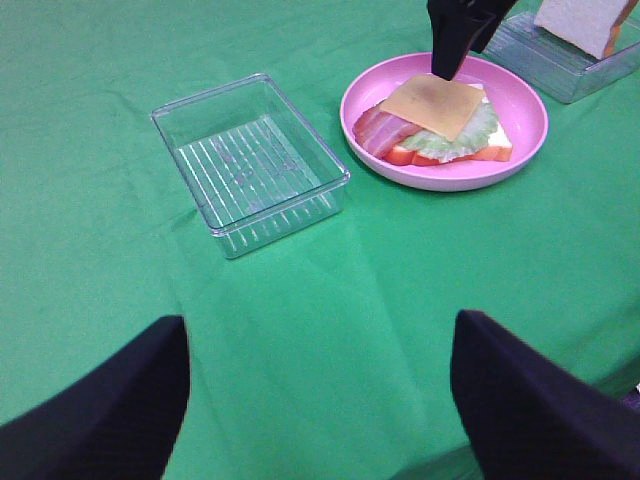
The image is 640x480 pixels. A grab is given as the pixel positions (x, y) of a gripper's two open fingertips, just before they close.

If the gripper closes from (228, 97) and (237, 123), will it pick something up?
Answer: Yes

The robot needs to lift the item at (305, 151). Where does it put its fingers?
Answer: [[291, 162], [336, 147]]

